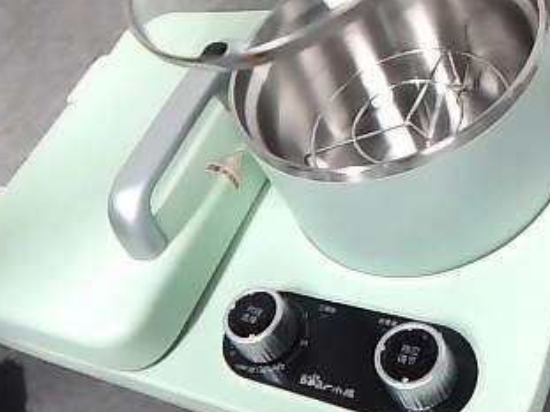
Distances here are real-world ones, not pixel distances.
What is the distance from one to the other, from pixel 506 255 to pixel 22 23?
0.645 metres

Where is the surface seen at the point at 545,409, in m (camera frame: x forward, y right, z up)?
(0.384, 0.131, -0.098)

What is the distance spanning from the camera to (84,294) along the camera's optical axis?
43.4 cm

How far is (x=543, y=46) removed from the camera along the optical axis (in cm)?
33.8

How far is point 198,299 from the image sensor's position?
0.435 m

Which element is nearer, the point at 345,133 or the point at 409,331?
the point at 409,331

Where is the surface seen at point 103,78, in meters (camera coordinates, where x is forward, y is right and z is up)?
(0.559, -0.119, 0.089)

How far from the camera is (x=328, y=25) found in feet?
1.131

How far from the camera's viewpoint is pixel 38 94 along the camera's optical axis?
753 millimetres

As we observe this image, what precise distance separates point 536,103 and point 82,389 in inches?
12.95

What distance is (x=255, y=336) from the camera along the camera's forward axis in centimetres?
38.9

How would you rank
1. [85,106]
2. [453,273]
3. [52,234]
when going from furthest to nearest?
[85,106] → [52,234] → [453,273]

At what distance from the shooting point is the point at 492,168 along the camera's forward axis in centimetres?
34.6

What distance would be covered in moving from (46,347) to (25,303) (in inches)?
1.14

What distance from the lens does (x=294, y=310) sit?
40.9 centimetres

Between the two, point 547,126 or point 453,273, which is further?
point 453,273

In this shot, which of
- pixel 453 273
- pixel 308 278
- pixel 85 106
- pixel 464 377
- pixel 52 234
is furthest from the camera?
pixel 85 106

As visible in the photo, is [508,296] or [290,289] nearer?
[508,296]

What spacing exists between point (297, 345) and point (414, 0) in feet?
0.592

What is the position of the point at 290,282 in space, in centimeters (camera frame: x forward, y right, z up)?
(42.4, 0.9, -4.1)

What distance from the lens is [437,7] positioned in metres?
0.382

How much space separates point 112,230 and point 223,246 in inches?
2.53

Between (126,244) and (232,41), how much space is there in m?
0.134
